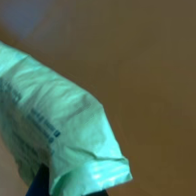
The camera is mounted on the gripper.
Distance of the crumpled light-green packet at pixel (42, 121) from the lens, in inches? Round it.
3 inches
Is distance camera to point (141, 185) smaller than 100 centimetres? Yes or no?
yes
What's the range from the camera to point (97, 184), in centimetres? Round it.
7 centimetres
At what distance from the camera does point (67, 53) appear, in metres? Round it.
0.37 metres
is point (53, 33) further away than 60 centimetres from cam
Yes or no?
no
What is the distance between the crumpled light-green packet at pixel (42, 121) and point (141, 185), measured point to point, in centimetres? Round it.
60 centimetres
